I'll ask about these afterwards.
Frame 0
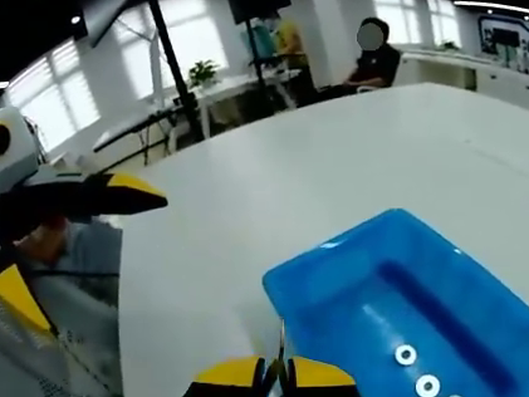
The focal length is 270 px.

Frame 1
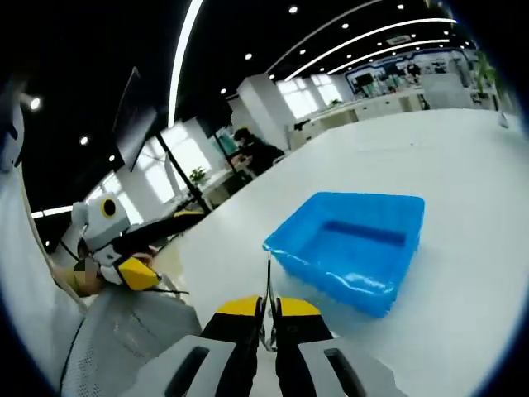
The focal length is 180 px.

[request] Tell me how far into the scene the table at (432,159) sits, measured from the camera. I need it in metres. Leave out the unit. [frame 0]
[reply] 0.351
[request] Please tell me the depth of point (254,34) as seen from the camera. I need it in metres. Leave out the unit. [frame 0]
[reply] 1.559
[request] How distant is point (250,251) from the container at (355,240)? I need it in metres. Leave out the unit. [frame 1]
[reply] 0.194
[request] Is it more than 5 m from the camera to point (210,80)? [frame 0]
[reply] no
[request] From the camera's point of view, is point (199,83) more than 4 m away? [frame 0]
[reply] no
